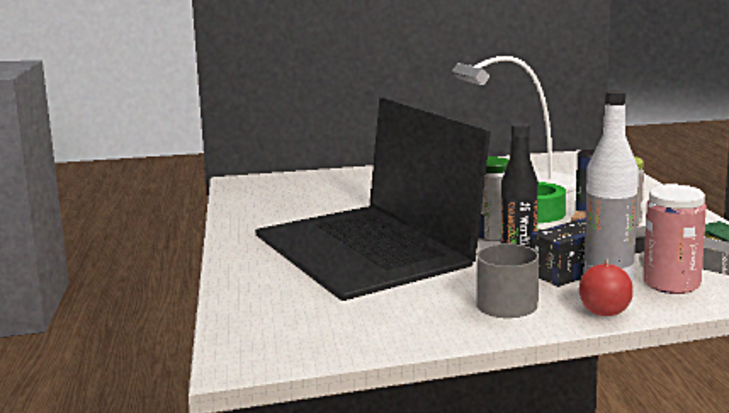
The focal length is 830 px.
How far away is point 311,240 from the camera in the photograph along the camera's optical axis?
1.470m

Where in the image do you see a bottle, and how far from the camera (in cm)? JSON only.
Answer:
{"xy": [519, 191], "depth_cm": 129.4}

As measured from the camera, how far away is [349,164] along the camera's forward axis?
196.3 cm

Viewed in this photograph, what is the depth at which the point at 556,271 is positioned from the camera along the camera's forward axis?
124.8cm

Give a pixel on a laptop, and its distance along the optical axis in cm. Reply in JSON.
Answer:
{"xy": [401, 211], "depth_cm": 153.3}

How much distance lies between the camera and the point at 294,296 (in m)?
1.279

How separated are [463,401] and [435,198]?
94.1 centimetres

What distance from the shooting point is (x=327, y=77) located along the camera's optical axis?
1894 mm

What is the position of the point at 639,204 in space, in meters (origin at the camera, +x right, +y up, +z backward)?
(0.501, 0.000, -1.473)

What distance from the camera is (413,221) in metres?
1.498

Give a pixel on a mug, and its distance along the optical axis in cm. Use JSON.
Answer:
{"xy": [507, 284], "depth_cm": 114.9}

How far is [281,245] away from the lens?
1.454 m

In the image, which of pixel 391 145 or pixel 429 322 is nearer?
pixel 429 322

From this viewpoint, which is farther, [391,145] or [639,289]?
[391,145]

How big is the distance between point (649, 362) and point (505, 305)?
1811 mm

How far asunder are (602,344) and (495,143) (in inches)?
37.79

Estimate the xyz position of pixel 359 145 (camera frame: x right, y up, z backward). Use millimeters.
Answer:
(-12, 142, -1953)

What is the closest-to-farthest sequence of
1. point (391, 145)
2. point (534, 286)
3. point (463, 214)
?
point (534, 286)
point (463, 214)
point (391, 145)

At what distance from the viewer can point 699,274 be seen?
3.939 ft

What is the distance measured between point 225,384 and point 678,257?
2.132 feet
